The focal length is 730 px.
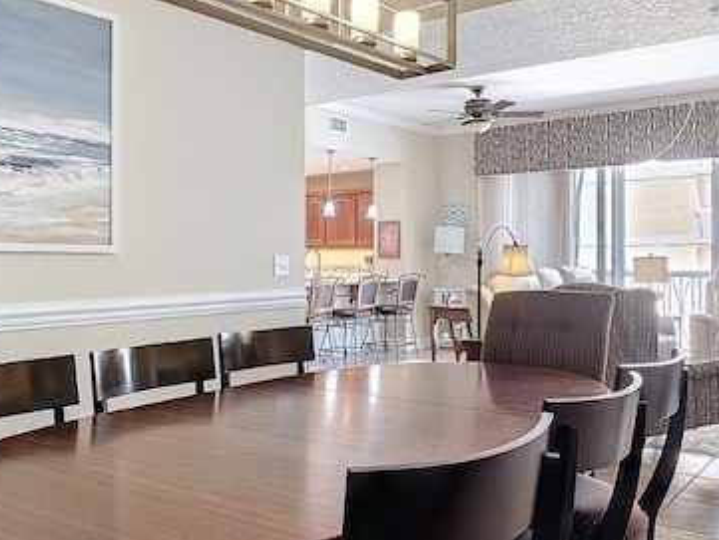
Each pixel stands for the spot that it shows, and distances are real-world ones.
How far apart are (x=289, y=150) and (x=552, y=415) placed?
2.94 m

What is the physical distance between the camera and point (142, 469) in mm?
1444

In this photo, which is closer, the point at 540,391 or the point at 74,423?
the point at 74,423

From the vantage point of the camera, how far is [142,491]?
131cm

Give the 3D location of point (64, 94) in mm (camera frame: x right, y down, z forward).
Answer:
(-1216, -722, 2938)

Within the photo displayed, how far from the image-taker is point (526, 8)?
3644mm

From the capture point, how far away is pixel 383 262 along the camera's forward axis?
9.62 m

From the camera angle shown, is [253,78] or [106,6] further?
[253,78]

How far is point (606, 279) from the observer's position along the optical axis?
353 inches

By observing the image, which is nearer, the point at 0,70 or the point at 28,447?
the point at 28,447

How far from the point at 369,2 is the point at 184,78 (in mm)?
1369

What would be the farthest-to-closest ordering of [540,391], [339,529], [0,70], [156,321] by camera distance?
1. [156,321]
2. [0,70]
3. [540,391]
4. [339,529]

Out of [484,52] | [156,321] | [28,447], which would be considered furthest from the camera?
[484,52]

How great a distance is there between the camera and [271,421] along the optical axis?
1872mm

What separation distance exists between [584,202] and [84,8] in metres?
7.15

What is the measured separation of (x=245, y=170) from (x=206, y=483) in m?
2.63

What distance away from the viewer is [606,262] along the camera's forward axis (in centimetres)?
894

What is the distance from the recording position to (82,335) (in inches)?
121

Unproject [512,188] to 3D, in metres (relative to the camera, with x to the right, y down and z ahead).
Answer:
(1.91, -1.03, 9.28)

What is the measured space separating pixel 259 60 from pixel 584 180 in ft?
19.7

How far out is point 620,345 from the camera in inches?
181

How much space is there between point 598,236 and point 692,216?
3.44 feet

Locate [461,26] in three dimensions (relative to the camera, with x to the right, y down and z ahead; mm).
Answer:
(548, -1324, 3990)
